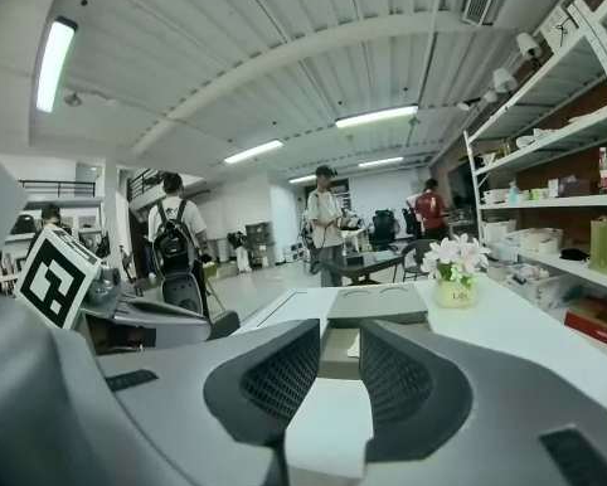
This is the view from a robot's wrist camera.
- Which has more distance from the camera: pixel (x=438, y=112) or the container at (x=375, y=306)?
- Pixel (x=438, y=112).
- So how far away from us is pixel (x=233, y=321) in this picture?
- About 0.65 m.
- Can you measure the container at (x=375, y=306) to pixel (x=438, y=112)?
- About 4.09 m.
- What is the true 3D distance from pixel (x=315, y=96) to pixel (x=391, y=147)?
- About 3.09 m.
